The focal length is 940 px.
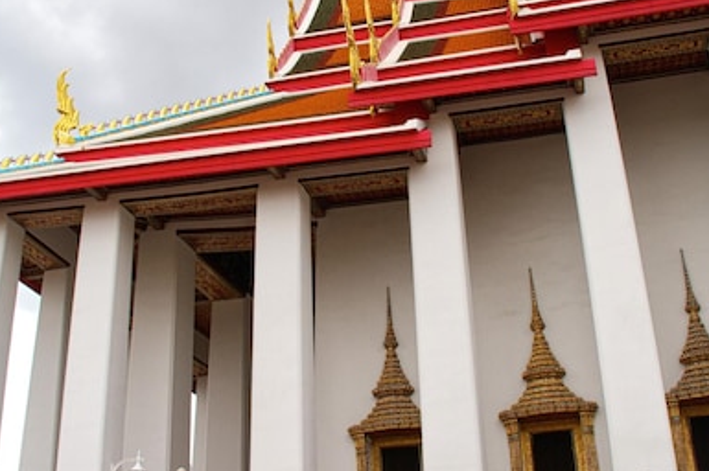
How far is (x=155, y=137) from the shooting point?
9.92m

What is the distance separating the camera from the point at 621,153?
910 centimetres

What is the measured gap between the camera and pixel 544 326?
30.5 ft

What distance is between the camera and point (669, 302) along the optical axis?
8.91m

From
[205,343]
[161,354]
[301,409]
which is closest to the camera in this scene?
[301,409]

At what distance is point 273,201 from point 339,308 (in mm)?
1504

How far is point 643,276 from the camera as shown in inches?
325

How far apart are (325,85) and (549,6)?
3580 mm

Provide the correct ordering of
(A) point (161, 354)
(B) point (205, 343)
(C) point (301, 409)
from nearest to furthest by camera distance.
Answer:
(C) point (301, 409)
(A) point (161, 354)
(B) point (205, 343)

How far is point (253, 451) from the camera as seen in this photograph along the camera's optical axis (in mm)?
8245

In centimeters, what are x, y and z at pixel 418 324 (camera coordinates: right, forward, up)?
(56, 825, -78)

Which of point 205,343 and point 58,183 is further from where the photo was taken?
point 205,343

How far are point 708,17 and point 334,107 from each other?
388 centimetres

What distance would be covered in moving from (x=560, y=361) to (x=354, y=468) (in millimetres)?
2275

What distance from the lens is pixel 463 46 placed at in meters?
10.1

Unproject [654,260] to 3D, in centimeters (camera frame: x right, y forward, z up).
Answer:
(288, 910, -24)

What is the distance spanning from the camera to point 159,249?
10.6 metres

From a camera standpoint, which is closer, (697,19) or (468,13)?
(697,19)

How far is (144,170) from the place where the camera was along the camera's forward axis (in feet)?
30.5

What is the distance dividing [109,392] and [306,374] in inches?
73.5

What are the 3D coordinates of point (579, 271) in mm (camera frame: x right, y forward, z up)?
(2225, 9376, -354)

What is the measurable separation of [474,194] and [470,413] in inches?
117

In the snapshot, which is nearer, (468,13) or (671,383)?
(671,383)
